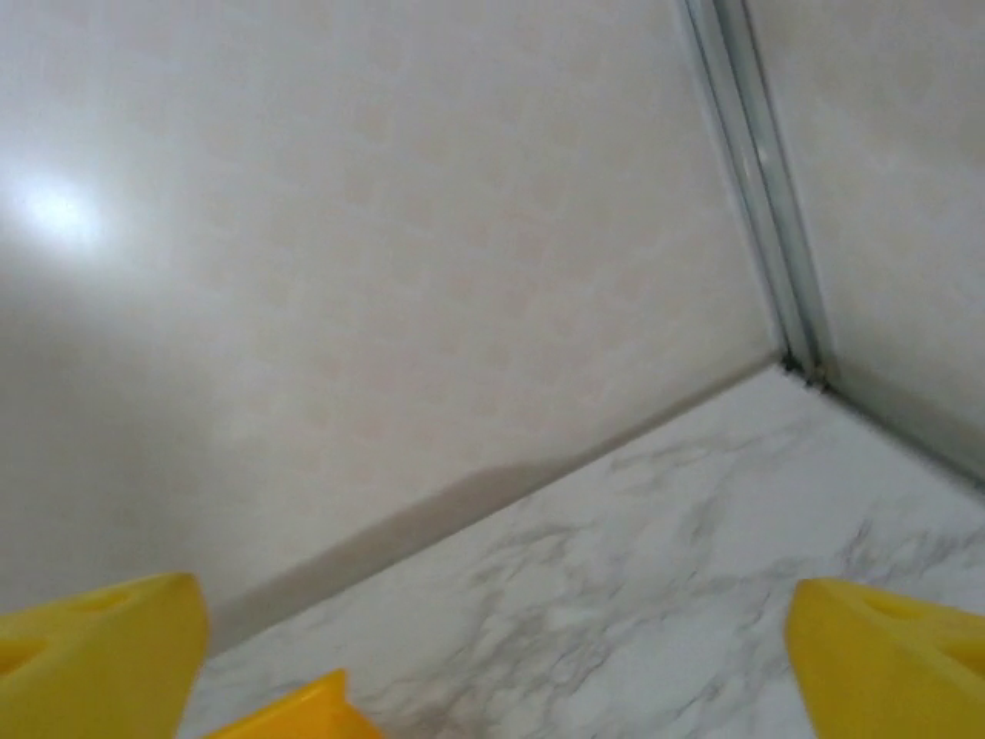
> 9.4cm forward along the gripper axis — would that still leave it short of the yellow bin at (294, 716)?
Yes
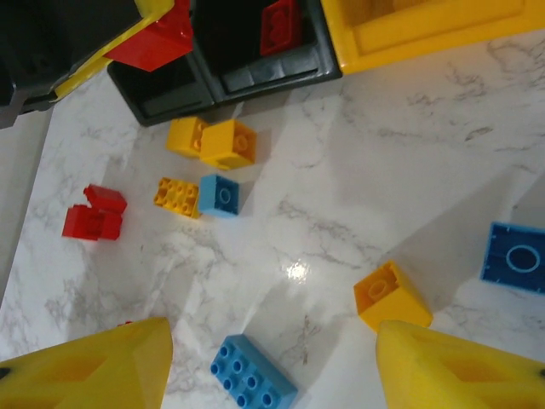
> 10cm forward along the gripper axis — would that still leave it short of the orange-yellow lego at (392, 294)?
No
